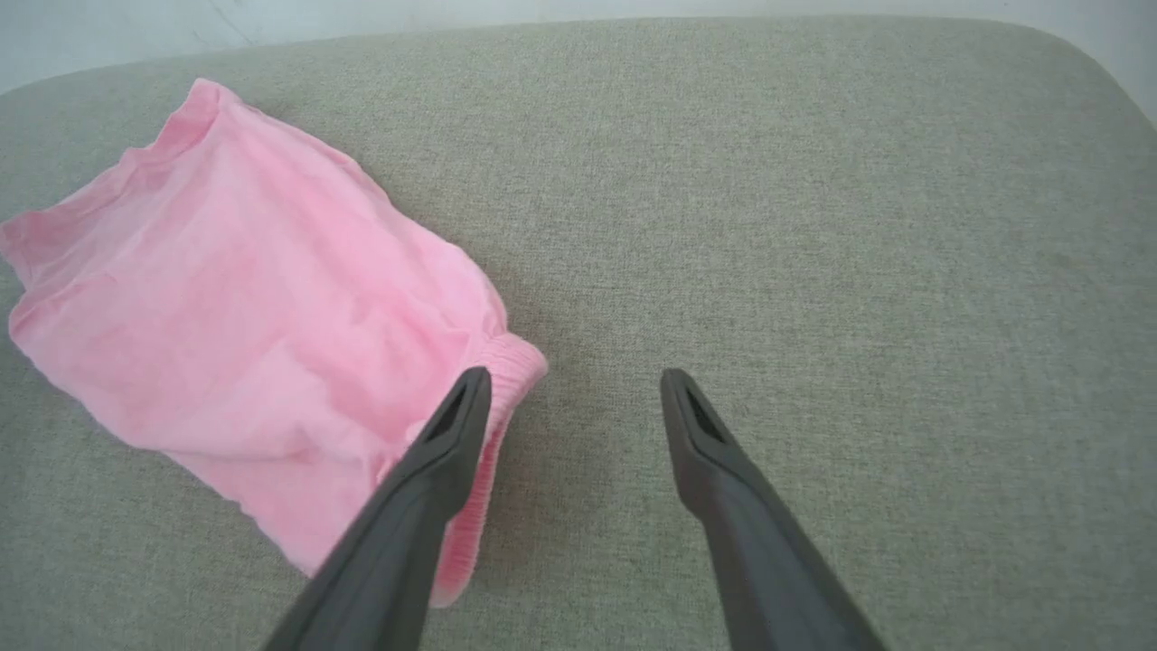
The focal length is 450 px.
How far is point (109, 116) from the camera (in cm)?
33.6
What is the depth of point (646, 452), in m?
0.177
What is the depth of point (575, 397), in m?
0.187
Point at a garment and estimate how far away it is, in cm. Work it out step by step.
Pixel: (258, 322)
Edge pixels: (188, 468), (384, 194)
Span in pixels = √((384 − 188)² + (468 − 194)²) = 337 px
Actual span ≈ 15.1 cm
Distance from the camera = focal length × actual span / span in pixels = 450 × 15.1 / 337 = 20.2 cm
